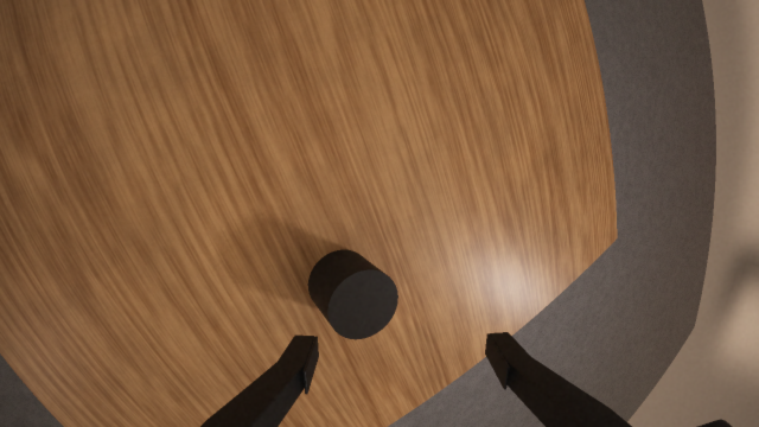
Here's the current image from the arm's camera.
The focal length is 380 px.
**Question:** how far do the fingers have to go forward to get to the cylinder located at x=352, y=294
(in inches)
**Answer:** 3.9 in ahead.

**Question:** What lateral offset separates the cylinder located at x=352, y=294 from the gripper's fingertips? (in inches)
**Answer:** 1.1 in left, more or less.

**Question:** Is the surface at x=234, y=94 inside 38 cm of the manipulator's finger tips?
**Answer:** Yes.

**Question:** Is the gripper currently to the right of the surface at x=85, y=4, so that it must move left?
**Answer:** Yes.

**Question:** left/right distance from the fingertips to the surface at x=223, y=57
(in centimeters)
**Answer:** Roughly 11.2 cm left for the surface at x=223, y=57.

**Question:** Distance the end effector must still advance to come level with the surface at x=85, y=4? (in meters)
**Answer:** 0.041 m forward.

